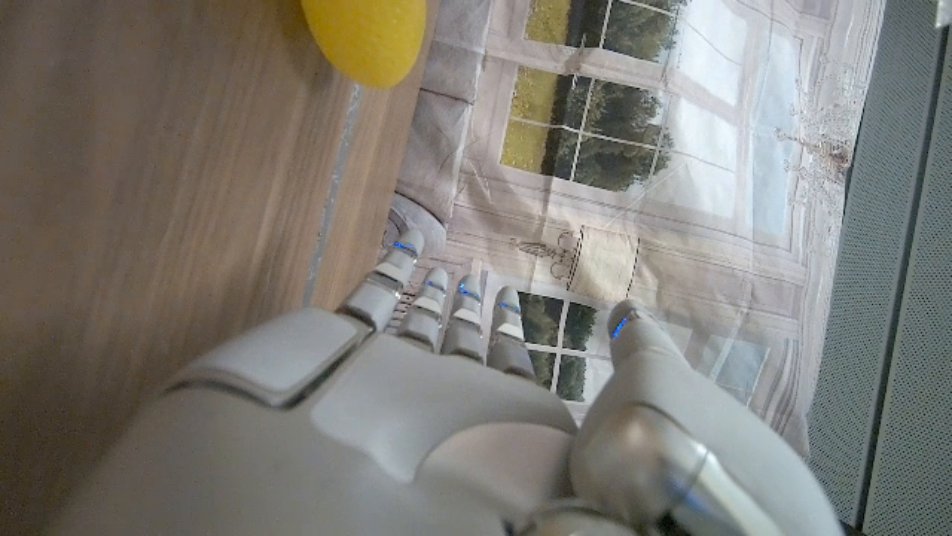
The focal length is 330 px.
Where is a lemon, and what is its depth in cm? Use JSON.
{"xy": [368, 30], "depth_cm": 16.1}
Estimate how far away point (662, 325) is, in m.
0.588
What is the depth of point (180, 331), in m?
0.132
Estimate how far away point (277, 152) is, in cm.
17.0
